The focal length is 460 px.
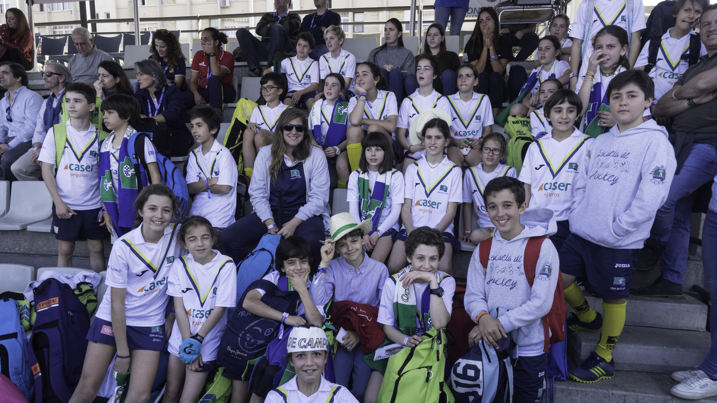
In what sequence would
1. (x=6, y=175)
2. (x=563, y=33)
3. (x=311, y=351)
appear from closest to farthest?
(x=311, y=351)
(x=6, y=175)
(x=563, y=33)

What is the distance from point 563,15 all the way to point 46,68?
5611 mm

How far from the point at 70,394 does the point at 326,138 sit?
2.68m

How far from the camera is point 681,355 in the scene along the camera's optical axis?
264 centimetres

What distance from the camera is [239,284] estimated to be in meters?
2.90

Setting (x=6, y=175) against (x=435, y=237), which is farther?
(x=6, y=175)

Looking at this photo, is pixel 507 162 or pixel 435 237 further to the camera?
pixel 507 162

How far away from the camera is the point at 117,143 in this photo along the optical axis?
3.32m

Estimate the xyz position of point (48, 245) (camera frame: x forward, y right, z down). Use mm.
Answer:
(4027, -2723, 387)

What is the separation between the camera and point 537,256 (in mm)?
2207

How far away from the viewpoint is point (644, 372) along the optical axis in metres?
2.68

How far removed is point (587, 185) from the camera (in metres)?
2.56

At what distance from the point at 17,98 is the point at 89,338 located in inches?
141

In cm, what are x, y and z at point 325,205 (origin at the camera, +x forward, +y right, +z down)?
(357, -25, 3)

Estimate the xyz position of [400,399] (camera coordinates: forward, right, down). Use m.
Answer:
(2.18, 0.20, 0.94)

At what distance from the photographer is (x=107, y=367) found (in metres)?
2.65

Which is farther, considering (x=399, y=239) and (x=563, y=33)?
(x=563, y=33)

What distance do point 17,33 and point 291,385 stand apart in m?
6.79

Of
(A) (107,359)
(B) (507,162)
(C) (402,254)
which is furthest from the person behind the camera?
(B) (507,162)

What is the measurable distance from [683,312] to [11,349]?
4.12 meters

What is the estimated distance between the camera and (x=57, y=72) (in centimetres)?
455

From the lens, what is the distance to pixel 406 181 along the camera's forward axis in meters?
3.41

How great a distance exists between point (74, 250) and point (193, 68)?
2534mm
